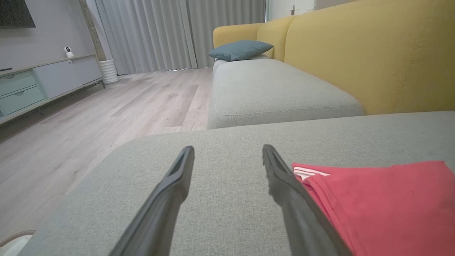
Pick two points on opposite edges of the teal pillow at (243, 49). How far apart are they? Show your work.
Real span ~ 64.8 cm
Edge pixels: (208, 53), (273, 46)
Apparent span = sqrt((273 - 208)**2 + (53 - 46)**2) = 65 px
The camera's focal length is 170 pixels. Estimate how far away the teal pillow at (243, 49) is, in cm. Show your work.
Depth = focal length * real span / apparent span = 170 * 64.8 / 65 = 169.5 cm
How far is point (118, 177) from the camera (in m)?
0.311
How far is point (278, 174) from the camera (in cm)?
8.0
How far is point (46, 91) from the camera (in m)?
1.670
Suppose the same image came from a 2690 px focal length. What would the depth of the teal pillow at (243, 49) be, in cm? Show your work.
Depth = focal length * real span / apparent span = 2690 * 64.8 / 65 = 2681.7 cm
